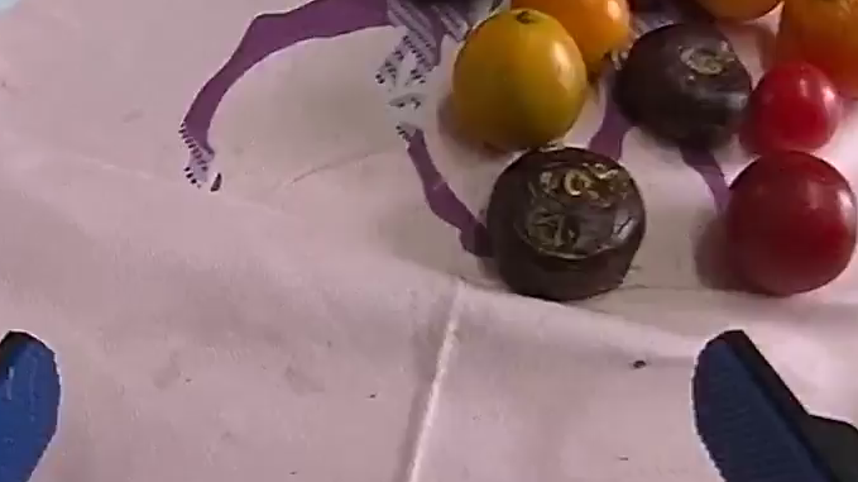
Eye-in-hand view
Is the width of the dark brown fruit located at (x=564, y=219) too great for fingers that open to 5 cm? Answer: no
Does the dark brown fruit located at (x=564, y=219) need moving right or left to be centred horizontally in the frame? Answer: left
